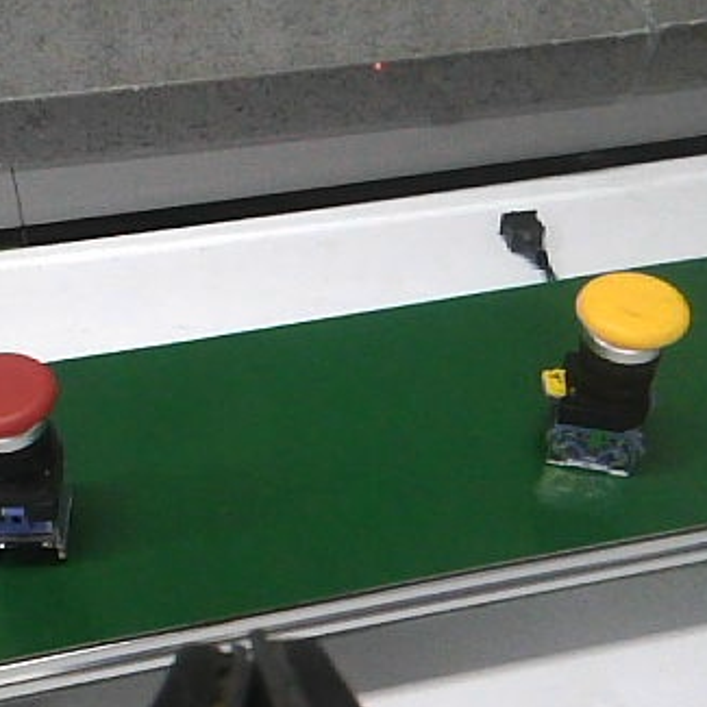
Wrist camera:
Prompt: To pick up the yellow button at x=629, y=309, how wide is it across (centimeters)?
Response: about 3.7 centimeters

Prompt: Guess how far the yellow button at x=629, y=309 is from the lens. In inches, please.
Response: about 14.6 inches

